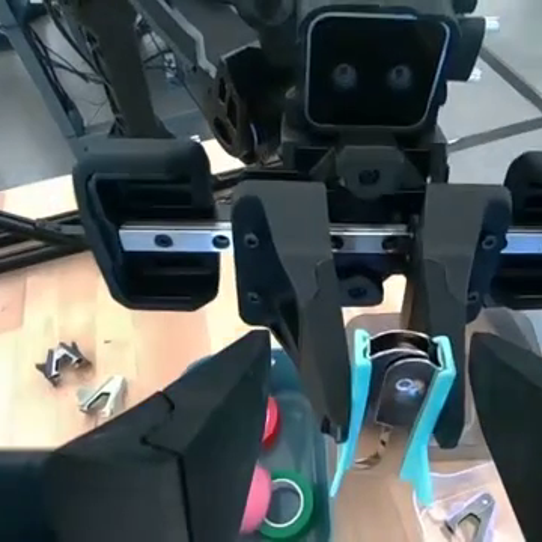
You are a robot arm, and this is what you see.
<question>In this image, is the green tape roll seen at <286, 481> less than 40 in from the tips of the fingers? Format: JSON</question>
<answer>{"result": true}</answer>
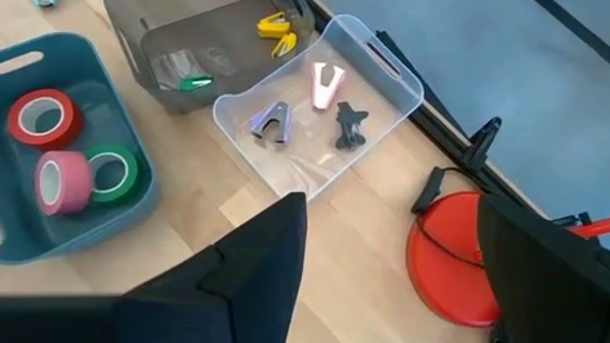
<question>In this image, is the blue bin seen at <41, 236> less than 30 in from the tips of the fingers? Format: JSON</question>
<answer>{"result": true}</answer>
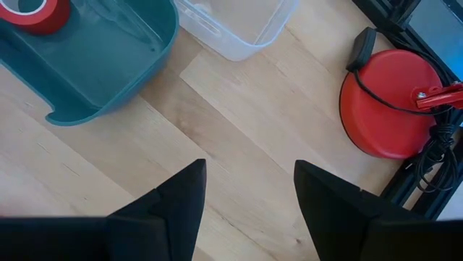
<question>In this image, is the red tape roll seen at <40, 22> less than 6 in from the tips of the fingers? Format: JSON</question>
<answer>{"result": false}</answer>
